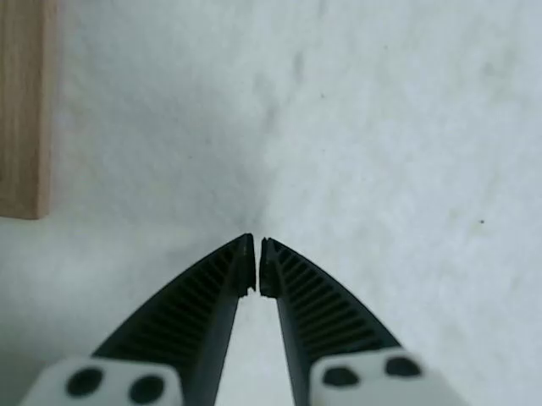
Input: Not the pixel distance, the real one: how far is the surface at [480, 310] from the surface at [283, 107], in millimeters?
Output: 102
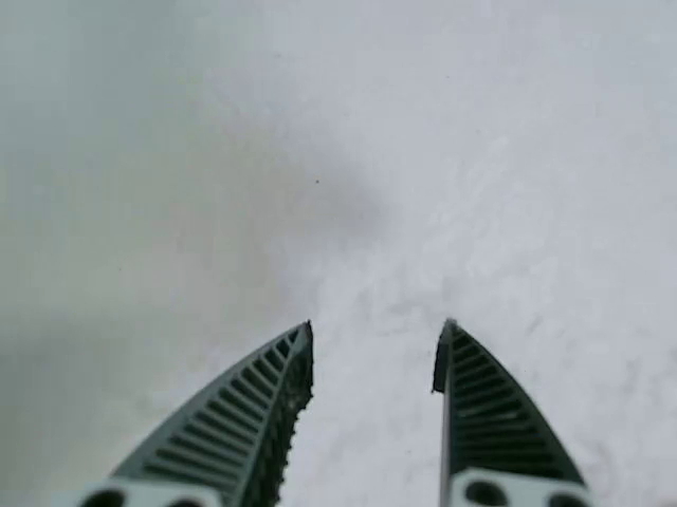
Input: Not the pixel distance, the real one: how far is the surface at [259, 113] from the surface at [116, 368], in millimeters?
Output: 91
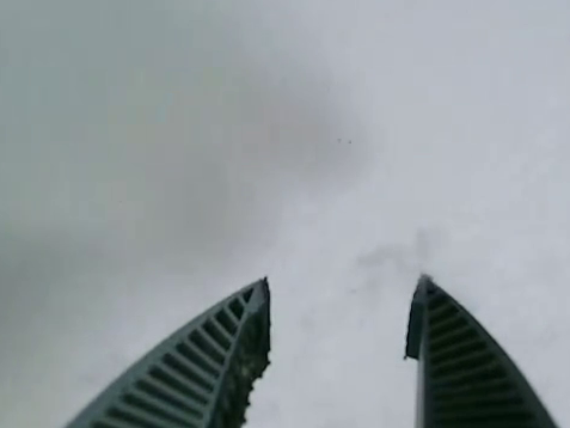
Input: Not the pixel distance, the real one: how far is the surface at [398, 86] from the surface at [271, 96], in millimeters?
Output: 39
